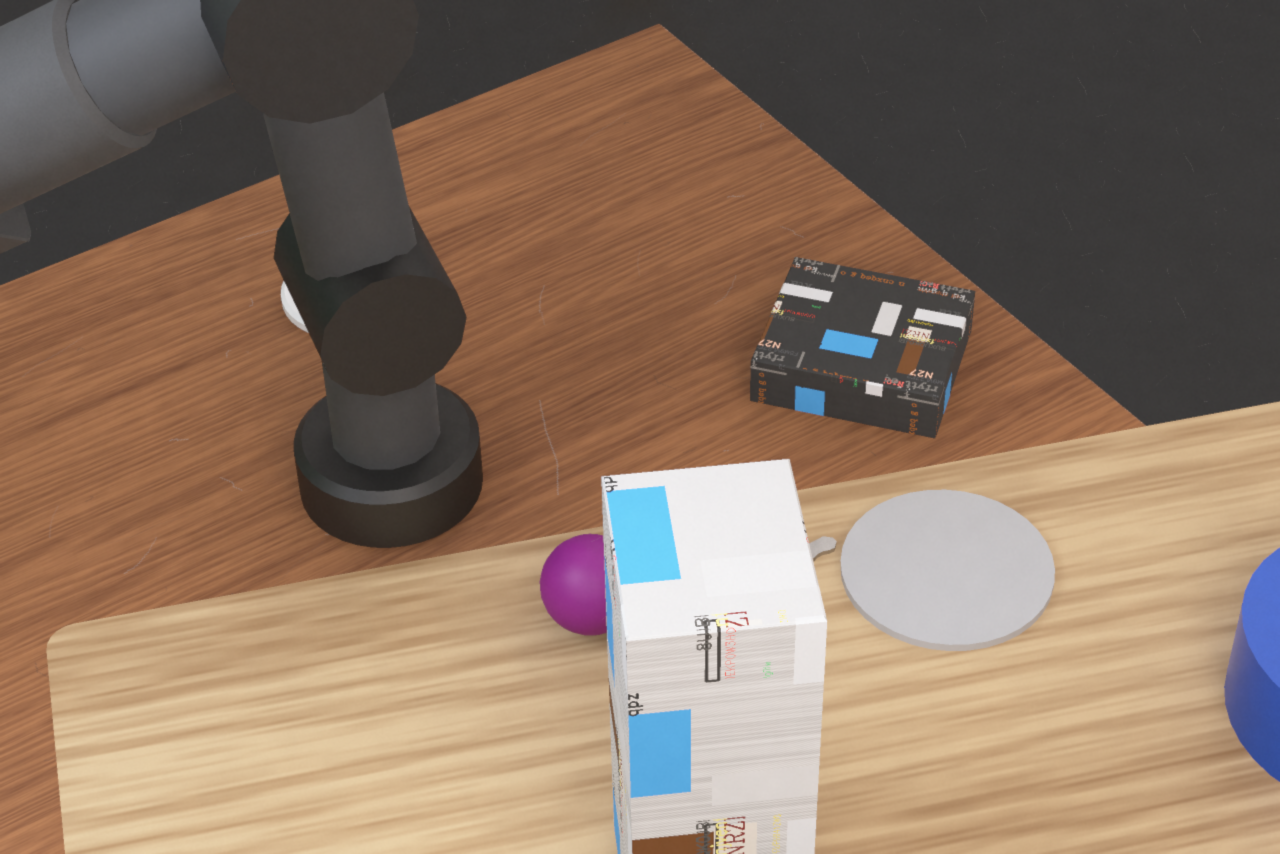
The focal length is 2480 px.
shallower of the ball at (x=576, y=585) and the box at (x=712, y=661):
The box
farther from lens, the coaster at (x=947, y=570) or the spot at (x=1038, y=56):
The spot at (x=1038, y=56)
Euclidean distance the coaster at (x=947, y=570) to the spot at (x=150, y=108):
432 mm
camera-to-spot at (x=774, y=310) distance:
1163 mm
